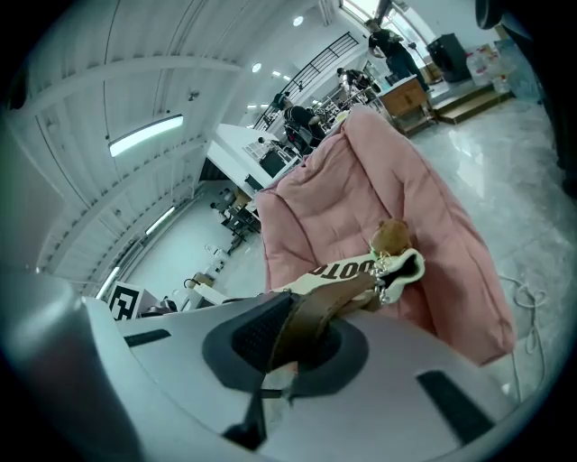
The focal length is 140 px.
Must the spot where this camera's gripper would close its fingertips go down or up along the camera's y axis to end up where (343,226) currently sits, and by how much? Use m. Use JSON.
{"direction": "up", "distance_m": 0.064}

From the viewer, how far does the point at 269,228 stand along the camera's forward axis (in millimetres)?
591

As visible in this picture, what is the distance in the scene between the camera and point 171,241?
12.305 feet

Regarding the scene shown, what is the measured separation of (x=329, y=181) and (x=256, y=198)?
0.366m

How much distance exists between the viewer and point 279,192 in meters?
0.616

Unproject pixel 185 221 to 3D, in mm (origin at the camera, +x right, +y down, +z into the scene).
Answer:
(-3720, -261, 4174)

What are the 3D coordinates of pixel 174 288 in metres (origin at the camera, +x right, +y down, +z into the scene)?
(-3.718, 1.926, 3.423)

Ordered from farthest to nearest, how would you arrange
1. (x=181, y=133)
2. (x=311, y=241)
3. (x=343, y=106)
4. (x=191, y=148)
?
1. (x=343, y=106)
2. (x=191, y=148)
3. (x=181, y=133)
4. (x=311, y=241)

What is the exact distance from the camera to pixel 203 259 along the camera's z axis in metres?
4.235

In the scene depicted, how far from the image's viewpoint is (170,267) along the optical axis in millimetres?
3522

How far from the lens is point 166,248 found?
3581 mm

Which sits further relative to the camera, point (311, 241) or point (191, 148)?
point (191, 148)

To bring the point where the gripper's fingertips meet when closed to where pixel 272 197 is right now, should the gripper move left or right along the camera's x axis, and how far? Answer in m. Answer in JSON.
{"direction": "left", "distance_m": 0.071}

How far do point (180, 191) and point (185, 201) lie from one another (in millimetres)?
667

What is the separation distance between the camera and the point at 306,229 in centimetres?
58.9

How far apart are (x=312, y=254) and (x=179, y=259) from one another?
499.9cm

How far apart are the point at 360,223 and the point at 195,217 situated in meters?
5.402

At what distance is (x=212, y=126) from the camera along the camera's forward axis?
2391 millimetres

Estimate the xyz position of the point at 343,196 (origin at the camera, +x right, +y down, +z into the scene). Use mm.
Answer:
(202, -123, 486)

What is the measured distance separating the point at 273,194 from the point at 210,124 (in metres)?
3.246

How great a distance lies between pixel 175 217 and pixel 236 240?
229.4 cm

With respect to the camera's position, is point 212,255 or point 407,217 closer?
point 407,217

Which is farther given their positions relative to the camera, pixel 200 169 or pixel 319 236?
pixel 200 169

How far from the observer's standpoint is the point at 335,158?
1.464 feet

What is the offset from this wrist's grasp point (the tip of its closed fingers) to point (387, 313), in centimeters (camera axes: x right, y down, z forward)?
(30.3, 20.3, 21.3)

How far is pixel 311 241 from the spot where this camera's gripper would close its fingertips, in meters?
0.485

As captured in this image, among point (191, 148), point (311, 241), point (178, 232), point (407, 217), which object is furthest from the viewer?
point (178, 232)
